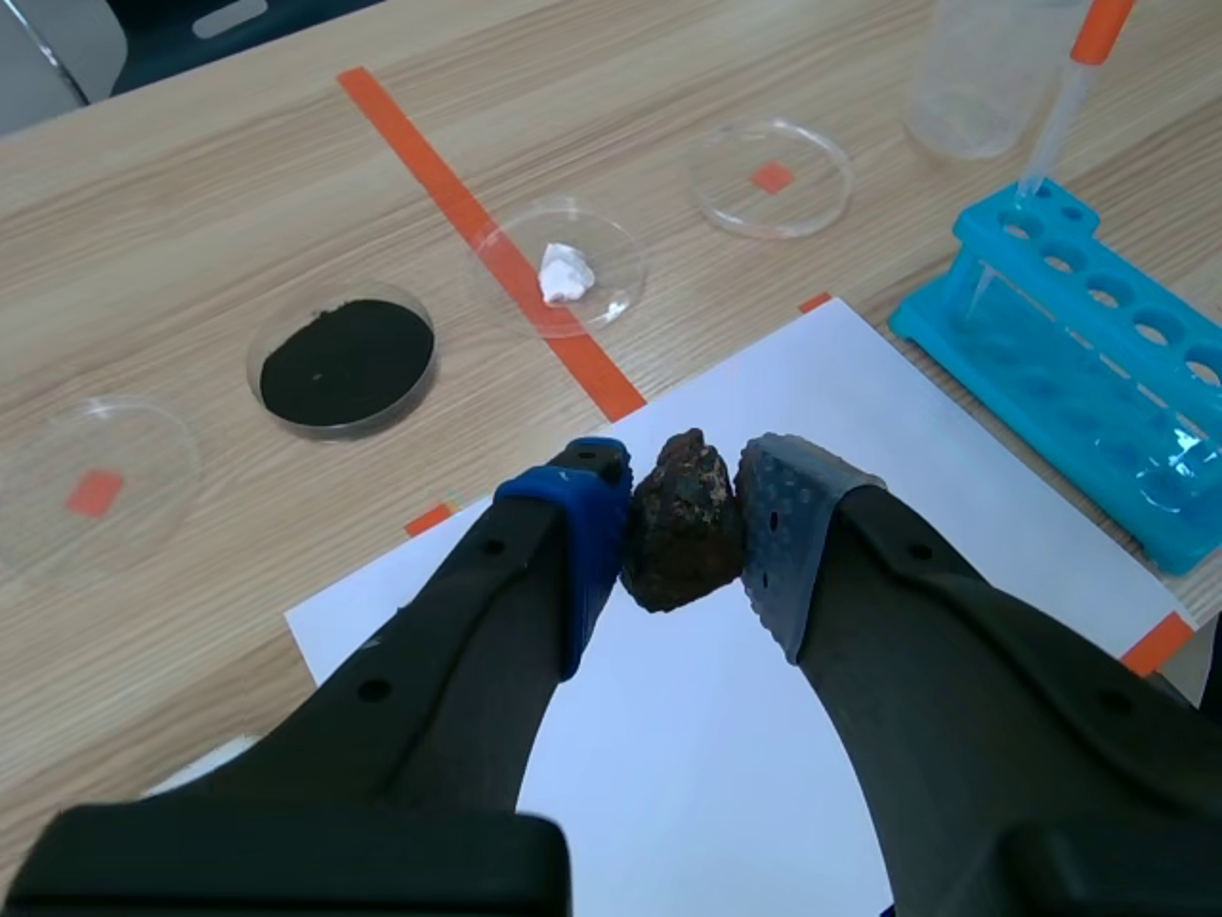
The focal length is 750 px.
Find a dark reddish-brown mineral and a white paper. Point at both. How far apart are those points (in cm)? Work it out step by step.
Dark reddish-brown mineral: pixel (682, 522), depth ≈ 13.1 cm
White paper: pixel (669, 767), depth ≈ 26.8 cm
Offset in the image plane ≈ 9.7 cm
Depth offset = 26.8 - 13.1 = 13.7 cm
Straight-line distance = √(offset in the image plane² + depth offset²) = √(9.7² + 13.7²) = 16.8 cm
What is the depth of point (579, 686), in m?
0.282
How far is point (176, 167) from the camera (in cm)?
43.8
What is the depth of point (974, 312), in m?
0.350
